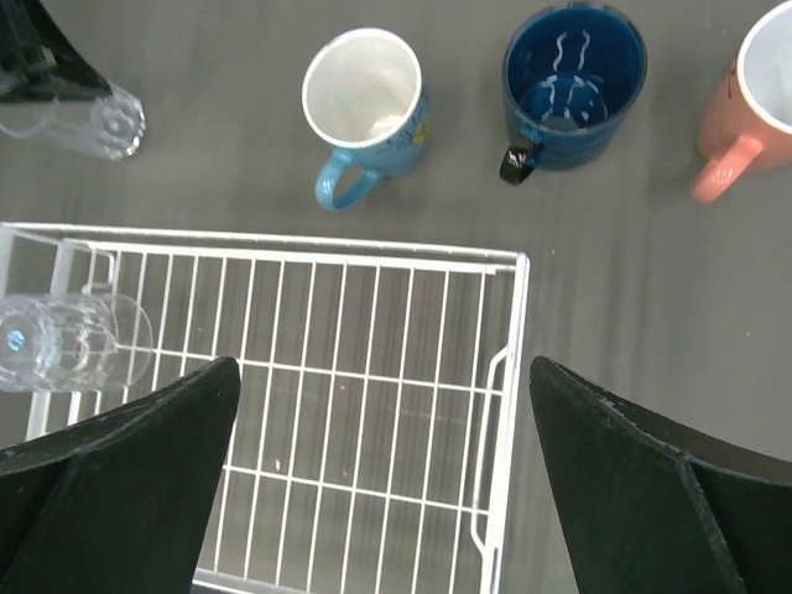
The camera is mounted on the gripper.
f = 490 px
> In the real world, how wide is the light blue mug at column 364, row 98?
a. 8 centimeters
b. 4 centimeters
a
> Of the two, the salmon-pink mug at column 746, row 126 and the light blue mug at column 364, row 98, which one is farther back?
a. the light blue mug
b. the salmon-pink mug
a
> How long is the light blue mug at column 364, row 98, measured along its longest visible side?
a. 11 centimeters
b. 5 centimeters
a
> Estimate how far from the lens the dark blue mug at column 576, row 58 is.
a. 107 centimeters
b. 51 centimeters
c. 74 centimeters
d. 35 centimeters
d
